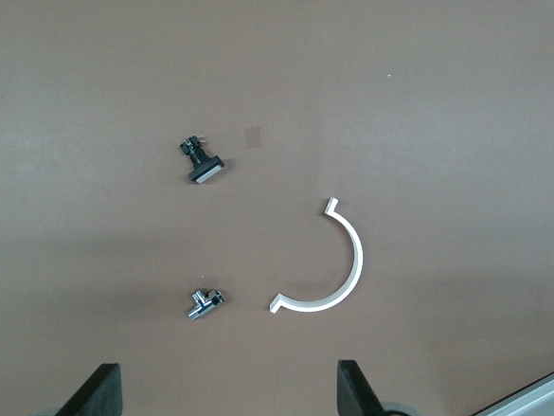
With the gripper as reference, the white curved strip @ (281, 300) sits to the right.
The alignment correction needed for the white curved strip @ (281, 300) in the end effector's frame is 5.2 cm right and 7.8 cm down.
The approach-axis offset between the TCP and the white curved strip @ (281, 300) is 39.1 cm.
